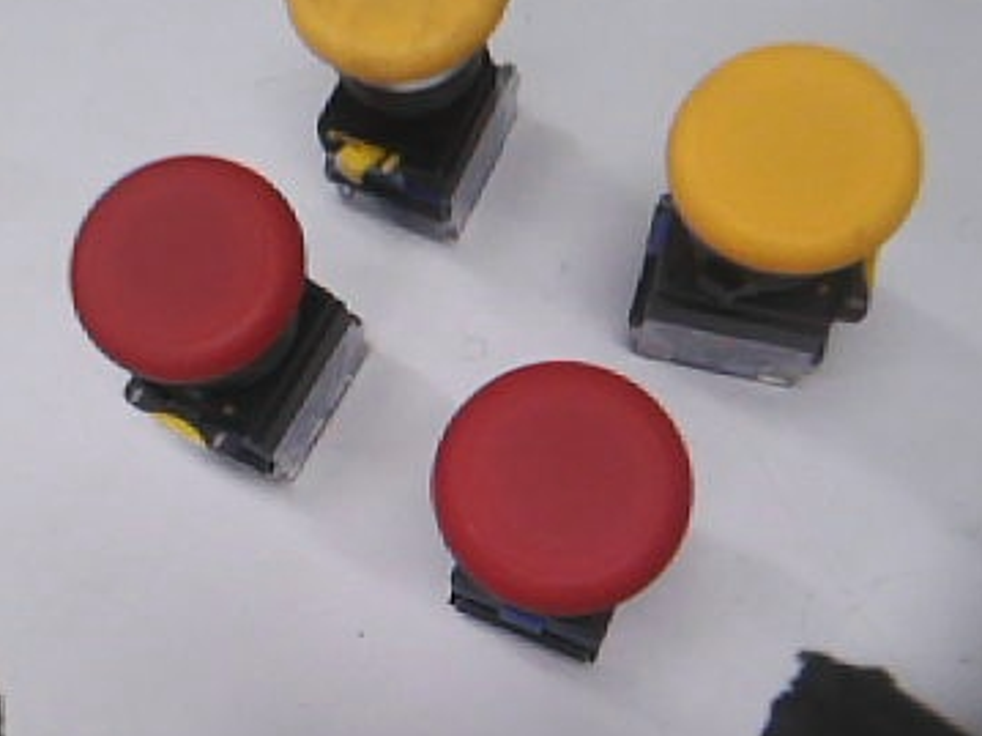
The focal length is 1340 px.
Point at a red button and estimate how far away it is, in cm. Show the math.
Pixel: (564, 491)
Endpoints: (433, 488), (690, 488)
Span in the image = 690 - 433 = 257 px
Physical span: about 3.8 cm
Distance from the camera = focal length * physical span / span in the image = 1340 * 3.8 / 257 = 19.8 cm
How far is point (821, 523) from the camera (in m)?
0.266
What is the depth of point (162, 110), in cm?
30.4
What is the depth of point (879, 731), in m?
0.106
